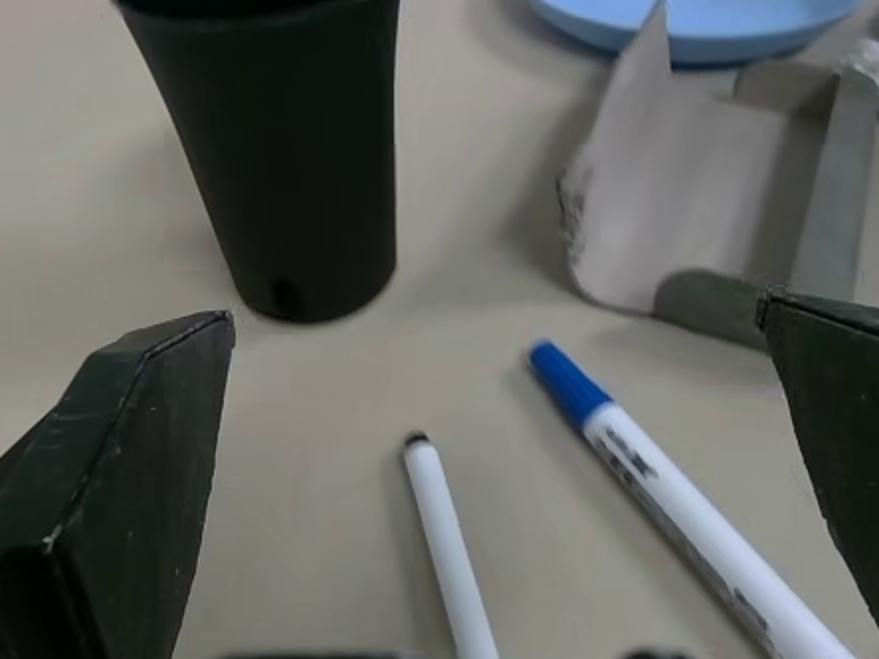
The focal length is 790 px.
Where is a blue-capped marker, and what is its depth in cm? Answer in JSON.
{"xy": [810, 656], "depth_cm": 17.9}
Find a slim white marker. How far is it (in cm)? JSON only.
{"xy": [464, 606], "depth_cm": 19.6}
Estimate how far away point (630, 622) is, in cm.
20.0
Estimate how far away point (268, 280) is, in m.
0.266
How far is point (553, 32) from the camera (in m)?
0.437
